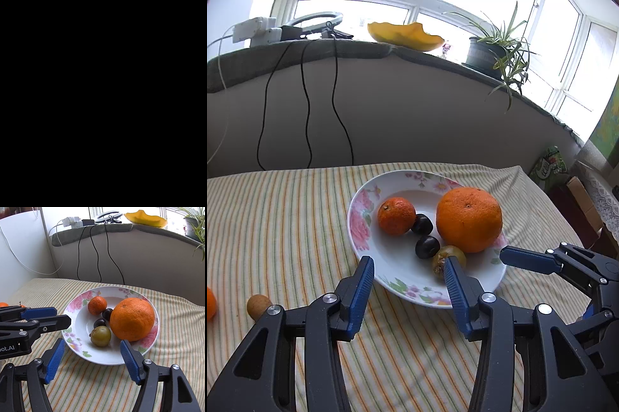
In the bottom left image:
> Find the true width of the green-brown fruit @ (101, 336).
3.1 cm
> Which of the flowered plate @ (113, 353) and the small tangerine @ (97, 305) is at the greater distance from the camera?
the small tangerine
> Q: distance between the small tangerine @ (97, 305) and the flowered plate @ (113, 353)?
9.3 cm
